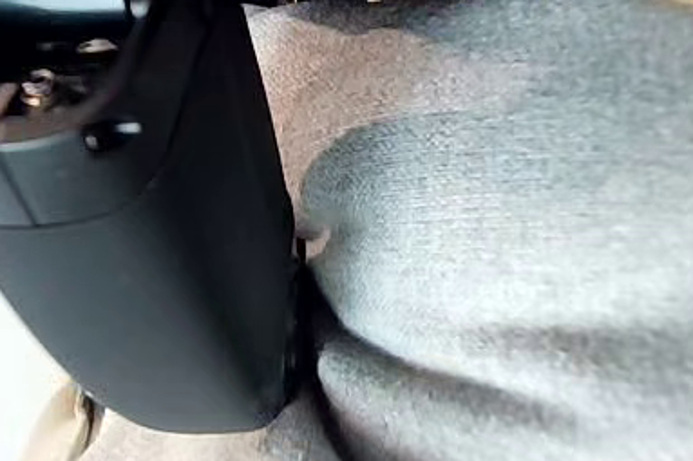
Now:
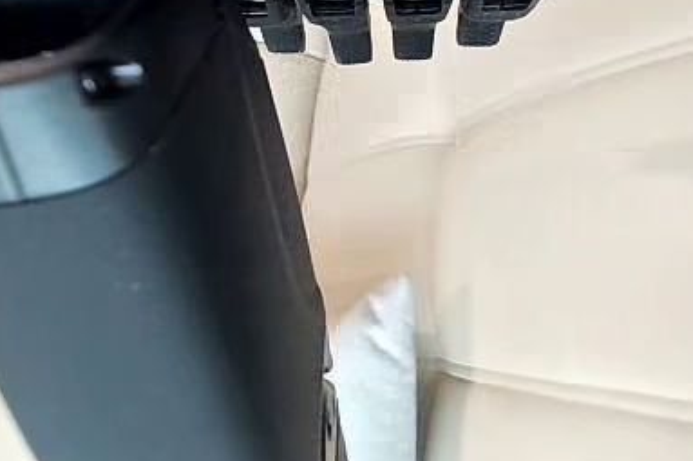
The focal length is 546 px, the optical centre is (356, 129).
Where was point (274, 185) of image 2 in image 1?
on the gripper
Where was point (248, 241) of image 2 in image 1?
on the gripper
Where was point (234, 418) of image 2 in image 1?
on the gripper
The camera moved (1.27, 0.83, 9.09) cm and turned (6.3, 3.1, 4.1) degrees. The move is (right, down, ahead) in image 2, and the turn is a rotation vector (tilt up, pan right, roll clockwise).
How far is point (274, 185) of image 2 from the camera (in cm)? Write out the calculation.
Same point in image 1: it moves with the camera, so can't triangulate
Depth ≈ 7.1 cm
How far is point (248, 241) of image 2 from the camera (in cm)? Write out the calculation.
Same point in image 1: it moves with the camera, so can't triangulate
Depth ≈ 6.2 cm
